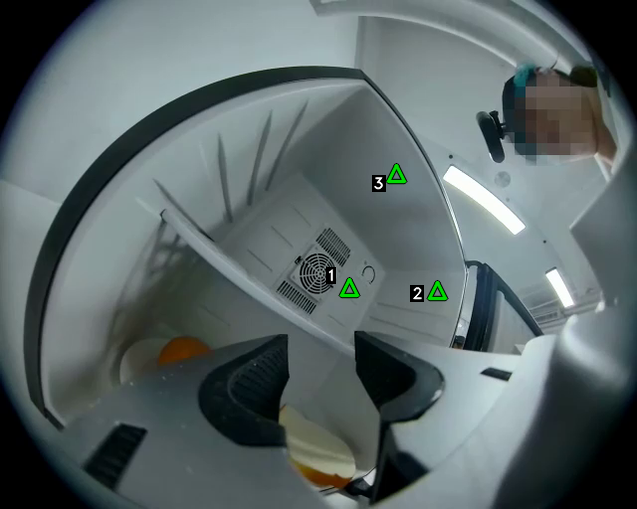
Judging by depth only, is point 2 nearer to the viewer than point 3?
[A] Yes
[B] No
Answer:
[B] No
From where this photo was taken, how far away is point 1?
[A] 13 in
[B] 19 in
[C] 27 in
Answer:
[A] 13 in
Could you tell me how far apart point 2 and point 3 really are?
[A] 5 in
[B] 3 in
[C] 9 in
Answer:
[C] 9 in
